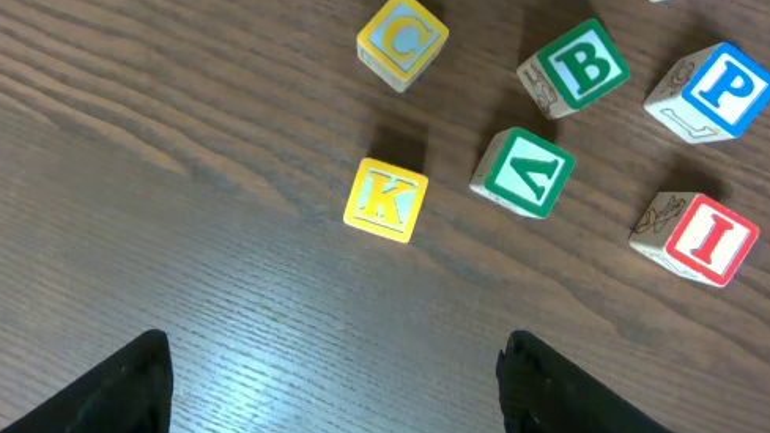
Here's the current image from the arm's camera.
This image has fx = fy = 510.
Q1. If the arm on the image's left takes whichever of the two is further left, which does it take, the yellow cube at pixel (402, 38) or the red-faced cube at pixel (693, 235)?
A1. the yellow cube

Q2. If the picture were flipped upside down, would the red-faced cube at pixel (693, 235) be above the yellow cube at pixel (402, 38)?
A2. yes

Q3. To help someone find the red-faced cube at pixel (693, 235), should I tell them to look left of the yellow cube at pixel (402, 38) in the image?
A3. no

